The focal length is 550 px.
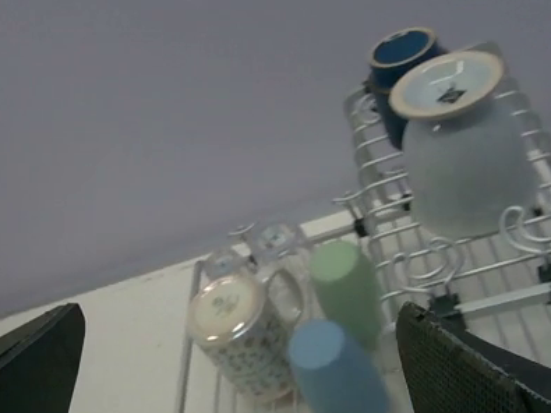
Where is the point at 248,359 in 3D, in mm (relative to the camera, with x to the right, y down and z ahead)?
(-26, 148, 523)

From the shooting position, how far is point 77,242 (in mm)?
918

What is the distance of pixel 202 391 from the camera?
67.8 cm

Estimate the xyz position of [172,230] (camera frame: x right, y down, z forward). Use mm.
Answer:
(-171, 41, 900)

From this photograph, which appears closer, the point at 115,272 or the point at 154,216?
the point at 154,216

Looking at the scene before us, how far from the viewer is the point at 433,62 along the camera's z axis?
1.209 ft

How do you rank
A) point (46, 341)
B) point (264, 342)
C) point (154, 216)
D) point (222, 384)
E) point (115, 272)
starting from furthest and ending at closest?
point (115, 272) → point (154, 216) → point (222, 384) → point (264, 342) → point (46, 341)

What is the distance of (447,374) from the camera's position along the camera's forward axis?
113 millimetres

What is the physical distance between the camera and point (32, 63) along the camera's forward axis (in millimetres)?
712

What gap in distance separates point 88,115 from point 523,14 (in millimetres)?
570

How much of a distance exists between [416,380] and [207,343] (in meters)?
0.41

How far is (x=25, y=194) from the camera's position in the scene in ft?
2.79

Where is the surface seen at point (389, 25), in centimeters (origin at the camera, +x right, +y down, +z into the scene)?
(13.7, -21.8, 68.6)

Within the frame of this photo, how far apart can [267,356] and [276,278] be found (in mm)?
86

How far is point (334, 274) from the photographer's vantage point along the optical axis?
525 mm

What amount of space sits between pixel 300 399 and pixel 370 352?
0.10m

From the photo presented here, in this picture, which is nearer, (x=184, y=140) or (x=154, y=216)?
(x=184, y=140)

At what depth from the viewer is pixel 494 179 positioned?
0.34 m

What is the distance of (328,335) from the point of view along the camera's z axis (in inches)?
18.70

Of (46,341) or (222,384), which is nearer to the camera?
(46,341)

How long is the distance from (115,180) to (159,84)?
18.4 cm

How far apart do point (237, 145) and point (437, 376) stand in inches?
27.36

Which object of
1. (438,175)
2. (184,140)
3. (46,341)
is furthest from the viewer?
(184,140)
